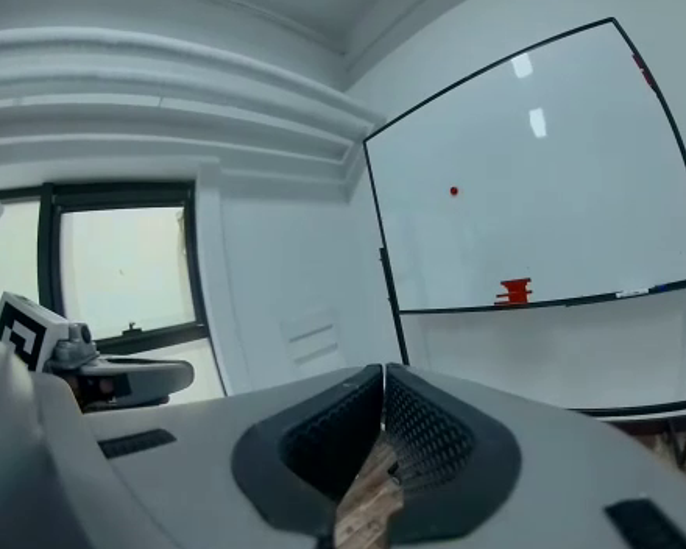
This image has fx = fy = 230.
In the comparison between the spot at pixel (354, 81) and the magnet at (452, 189), the closer to the camera is the magnet at (452, 189).
In the comparison between the spot at pixel (568, 94) and the spot at pixel (220, 152), the closer to the camera is the spot at pixel (568, 94).
In the comparison between the spot at pixel (576, 233) and the spot at pixel (549, 286), the closer to the camera is the spot at pixel (576, 233).
